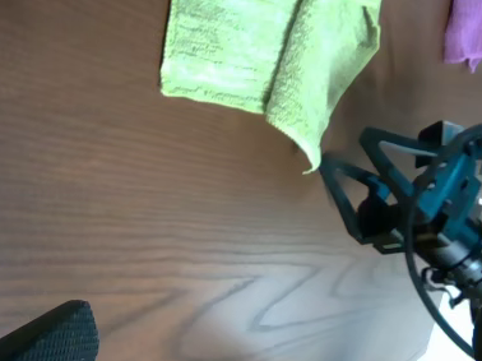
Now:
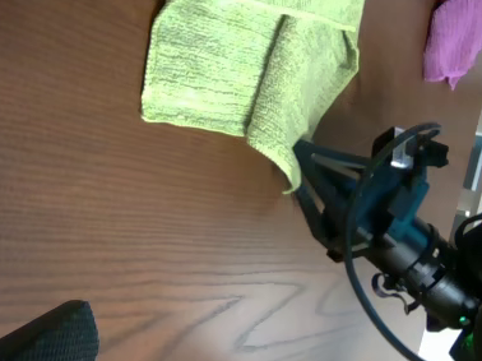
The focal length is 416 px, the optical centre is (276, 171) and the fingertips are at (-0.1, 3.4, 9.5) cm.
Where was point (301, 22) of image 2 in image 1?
out of view
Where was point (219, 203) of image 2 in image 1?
[238, 181]
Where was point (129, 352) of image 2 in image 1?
[147, 328]
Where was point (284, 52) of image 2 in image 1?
[305, 28]
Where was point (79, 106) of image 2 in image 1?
[99, 78]
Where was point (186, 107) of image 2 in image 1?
[206, 82]
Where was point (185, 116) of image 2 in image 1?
[204, 91]
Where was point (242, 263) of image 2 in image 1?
[259, 242]
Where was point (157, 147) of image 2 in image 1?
[176, 122]
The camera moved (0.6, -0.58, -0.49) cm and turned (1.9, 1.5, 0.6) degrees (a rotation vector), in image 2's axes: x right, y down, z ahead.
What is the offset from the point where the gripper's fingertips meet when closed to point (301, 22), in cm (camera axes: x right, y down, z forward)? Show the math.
Match in image 1: out of view, so can't triangulate
Depth ≈ 31.8 cm
Right of the camera = (x - centre x) * depth / focal length = (301 - 276) * 31.8 / 416 = 1.9 cm
Down from the camera = (y - centre y) * depth / focal length = (22 - 171) * 31.8 / 416 = -11.4 cm
From the fingertips = (right, down, depth) - fingertips = (1.9, -11.4, 31.8) - (-0.1, 3.4, 9.5) = (2.0, -14.8, 22.3) cm
Between the fingers? no
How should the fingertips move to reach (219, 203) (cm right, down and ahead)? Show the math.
Match in image 1: (238, 181)
Lens distortion: small
With the camera's turn undone = (238, 181) rotated by (-1.9, -1.5, -0.6) degrees = (227, 195)
Shift in x = 227 - 219 = 8 px, too small to triangulate
Depth ≈ 31.3 cm
Right of the camera = (x - centre x) * depth / focal length = (219 - 276) * 31.3 / 416 = -4.3 cm
Down from the camera = (y - centre y) * depth / focal length = (203 - 171) * 31.3 / 416 = 2.4 cm
From the fingertips = (right, down, depth) - fingertips = (-4.3, 2.4, 31.3) - (-0.1, 3.4, 9.5) = (-4.2, -1.0, 21.8) cm
Between the fingers? no
